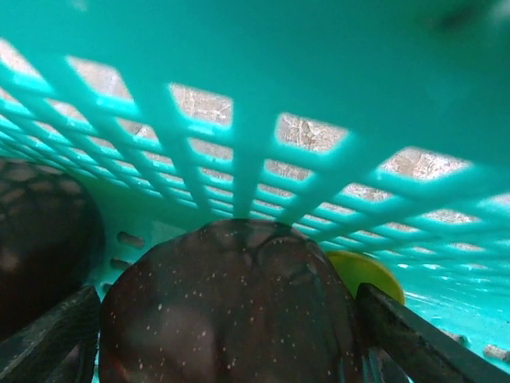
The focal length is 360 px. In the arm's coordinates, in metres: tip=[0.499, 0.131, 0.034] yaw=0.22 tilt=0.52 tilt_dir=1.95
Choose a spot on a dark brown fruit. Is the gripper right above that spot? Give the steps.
Dark brown fruit: pixel (226, 339)
Going straight down, the gripper lands at: (227, 305)
Error right in the image ≈ 0.002 m
Error up in the image ≈ 0.002 m
Image right, in the arm's axes = (cos(yaw), sin(yaw)) = (cos(0.22), sin(0.22)) = (0.976, 0.218)
Image up, in the arm's axes = (-sin(yaw), cos(yaw)) = (-0.218, 0.976)
Move = error right · image right + error up · image up = 0.002 · (0.976, 0.218) + 0.002 · (-0.218, 0.976) = (0.002, 0.002) m
Target = tip + move = (0.499, 0.131) + (0.002, 0.002) = (0.501, 0.133) m
Length of the move = √(0.002² + 0.002²) = 0.003 m
Lined up (within 0.02 m)? 0.003 < 0.02, so yes
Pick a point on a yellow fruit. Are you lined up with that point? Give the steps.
Yellow fruit: pixel (363, 270)
Going straight down, the gripper lands at: (227, 305)
Error right in the image ≈ 0.039 m
Error up in the image ≈ 0.008 m
Image right, in the arm's axes = (cos(yaw), sin(yaw)) = (cos(0.22), sin(0.22)) = (0.976, 0.218)
Image up, in the arm's axes = (-sin(yaw), cos(yaw)) = (-0.218, 0.976)
Move = error right · image right + error up · image up = 0.039 · (0.976, 0.218) + 0.008 · (-0.218, 0.976) = (0.036, 0.016) m
Target = tip + move = (0.499, 0.131) + (0.036, 0.016) = (0.535, 0.147) m
Length of the move = √(0.036² + 0.016²) = 0.039 m
Lined up (within 0.02 m)? 0.039 ≥ 0.02, so no
